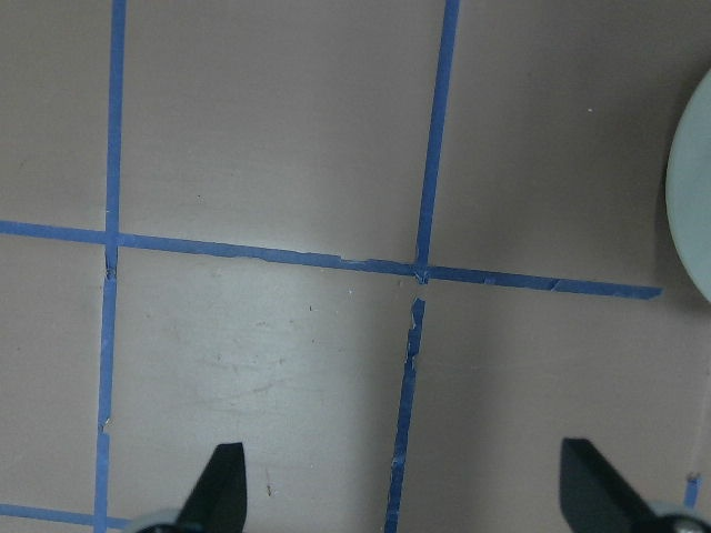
How far back from the lens is the point at <433, 113>?
A. 37.6 centimeters
B. 23.5 centimeters
A. 37.6 centimeters

Tell me if the point at <614, 170> is beyond 90 centimeters from the camera.
A. No
B. Yes
A. No

Would you say the point at <48, 396> lies more than 20 centimeters from where the camera is?
A. No
B. Yes
B. Yes

Estimate the camera's range to the point at <462, 318>.
A. 39.7 centimeters
B. 61.2 centimeters
C. 94.2 centimeters
A. 39.7 centimeters

How long would a straight line from the point at <462, 318> to the point at <433, 113> be?
A. 10.4 centimeters
B. 15.5 centimeters
B. 15.5 centimeters

distance camera the point at <64, 418>
A. 18.2 centimeters
B. 12.1 centimeters
C. 41.5 centimeters
D. 27.5 centimeters
C. 41.5 centimeters

What's the length of the vector from the point at <2, 264> to the point at <614, 170>?
A. 219.9 centimeters
B. 101.7 centimeters
C. 47.0 centimeters
C. 47.0 centimeters

how far away is the point at <116, 140> from the camera in this shot
A. 38.3 centimeters
B. 19.4 centimeters
A. 38.3 centimeters

